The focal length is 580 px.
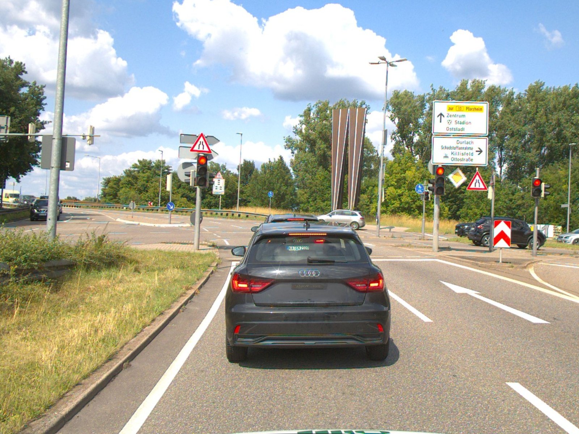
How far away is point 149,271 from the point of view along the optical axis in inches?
523

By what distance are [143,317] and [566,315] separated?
20.7 ft

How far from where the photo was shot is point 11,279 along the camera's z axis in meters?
8.51

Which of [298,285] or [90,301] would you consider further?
[90,301]

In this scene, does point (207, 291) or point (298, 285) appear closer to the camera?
point (298, 285)

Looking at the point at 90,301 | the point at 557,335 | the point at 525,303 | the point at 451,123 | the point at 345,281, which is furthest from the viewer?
the point at 451,123

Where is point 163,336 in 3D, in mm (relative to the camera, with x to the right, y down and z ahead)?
(-1588, 1435, 7468)

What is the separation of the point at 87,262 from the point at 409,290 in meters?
6.19

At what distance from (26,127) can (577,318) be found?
44.0 meters

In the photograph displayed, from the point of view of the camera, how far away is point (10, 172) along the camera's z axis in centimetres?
5884

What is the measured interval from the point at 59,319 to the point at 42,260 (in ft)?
7.15

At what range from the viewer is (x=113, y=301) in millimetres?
8881

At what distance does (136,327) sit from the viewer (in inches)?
281

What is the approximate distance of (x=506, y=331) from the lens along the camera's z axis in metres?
7.71

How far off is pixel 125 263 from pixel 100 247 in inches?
80.9

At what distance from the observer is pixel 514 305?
9918mm

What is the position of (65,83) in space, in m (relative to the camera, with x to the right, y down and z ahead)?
(-4.17, -2.38, 11.05)

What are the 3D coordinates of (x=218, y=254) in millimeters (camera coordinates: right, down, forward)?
(-2349, 1189, 19419)

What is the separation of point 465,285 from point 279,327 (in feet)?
25.8

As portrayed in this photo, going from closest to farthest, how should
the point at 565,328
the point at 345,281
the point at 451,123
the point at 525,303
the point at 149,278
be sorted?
the point at 345,281 < the point at 565,328 < the point at 525,303 < the point at 149,278 < the point at 451,123

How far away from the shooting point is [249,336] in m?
5.68

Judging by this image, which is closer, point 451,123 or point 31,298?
point 31,298

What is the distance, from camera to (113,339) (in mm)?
6397
